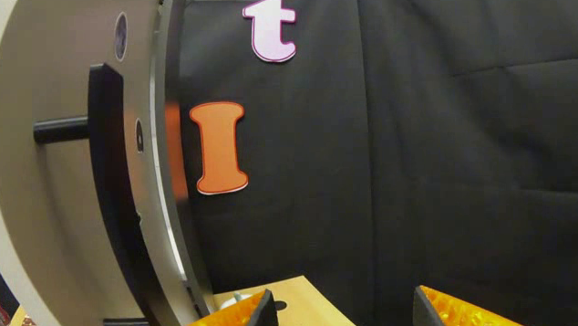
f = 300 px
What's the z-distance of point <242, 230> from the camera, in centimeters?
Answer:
98.3 centimeters.
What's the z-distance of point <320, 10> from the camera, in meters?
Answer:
1.008 meters.
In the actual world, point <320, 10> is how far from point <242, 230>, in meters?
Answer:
0.996 meters.
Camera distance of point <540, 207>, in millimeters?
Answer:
503 millimeters.
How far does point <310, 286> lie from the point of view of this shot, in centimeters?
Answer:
94.2 centimeters.
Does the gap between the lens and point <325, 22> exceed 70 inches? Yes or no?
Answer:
No.
